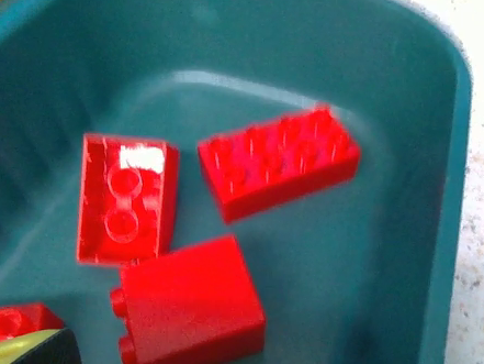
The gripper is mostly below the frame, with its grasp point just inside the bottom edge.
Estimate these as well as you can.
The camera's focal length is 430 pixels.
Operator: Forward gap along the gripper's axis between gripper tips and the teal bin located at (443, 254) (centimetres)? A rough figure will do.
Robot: 3
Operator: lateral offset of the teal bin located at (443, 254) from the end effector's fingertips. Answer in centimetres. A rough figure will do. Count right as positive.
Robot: +4
